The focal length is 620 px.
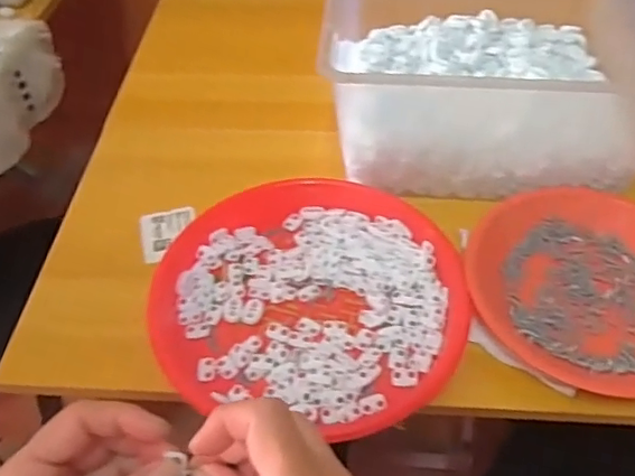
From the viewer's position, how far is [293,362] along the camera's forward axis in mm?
458

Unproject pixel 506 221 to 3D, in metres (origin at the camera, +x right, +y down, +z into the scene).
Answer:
(0.156, -0.013, 0.515)

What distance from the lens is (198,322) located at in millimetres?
486

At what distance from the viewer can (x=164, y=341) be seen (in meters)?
0.46

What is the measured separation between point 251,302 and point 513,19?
43.9 cm

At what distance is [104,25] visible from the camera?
3.388 feet

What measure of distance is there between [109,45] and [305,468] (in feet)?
3.16

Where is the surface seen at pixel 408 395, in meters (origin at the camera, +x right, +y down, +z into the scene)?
(0.065, 0.113, 0.444)

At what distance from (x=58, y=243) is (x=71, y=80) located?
558 millimetres

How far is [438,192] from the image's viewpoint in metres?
0.56

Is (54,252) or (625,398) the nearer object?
(625,398)

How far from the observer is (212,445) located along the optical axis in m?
0.27

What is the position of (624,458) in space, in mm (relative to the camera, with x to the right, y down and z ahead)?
(286, 206, 579)

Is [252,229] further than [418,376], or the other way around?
[252,229]

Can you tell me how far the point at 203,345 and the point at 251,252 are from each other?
9.4 cm

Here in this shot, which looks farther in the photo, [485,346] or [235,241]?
[235,241]

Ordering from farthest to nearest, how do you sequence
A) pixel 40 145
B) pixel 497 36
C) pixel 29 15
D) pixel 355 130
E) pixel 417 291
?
pixel 40 145, pixel 29 15, pixel 497 36, pixel 355 130, pixel 417 291

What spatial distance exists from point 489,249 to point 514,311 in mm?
53

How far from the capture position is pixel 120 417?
294mm

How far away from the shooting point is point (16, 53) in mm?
729

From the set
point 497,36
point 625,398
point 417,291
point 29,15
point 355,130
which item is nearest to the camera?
point 625,398

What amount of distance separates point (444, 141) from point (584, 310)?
0.18m

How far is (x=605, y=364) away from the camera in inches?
17.90
